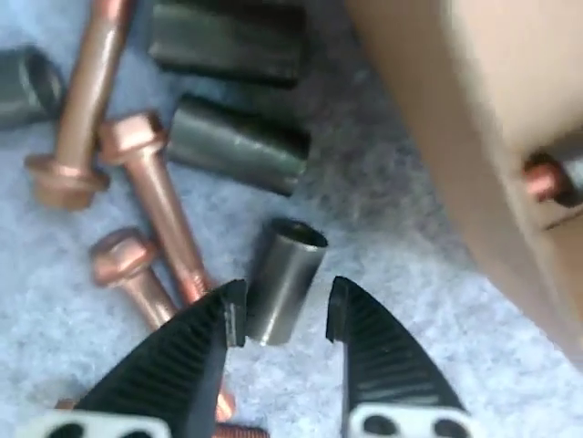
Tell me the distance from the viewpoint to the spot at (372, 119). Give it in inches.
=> 4.6 inches.
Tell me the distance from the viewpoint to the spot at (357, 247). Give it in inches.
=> 5.2 inches.
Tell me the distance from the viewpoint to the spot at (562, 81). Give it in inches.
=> 4.5 inches.
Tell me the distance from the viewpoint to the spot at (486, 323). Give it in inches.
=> 5.6 inches.
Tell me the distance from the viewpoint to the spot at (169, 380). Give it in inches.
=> 3.5 inches.
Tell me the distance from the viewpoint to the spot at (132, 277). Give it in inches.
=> 4.8 inches.
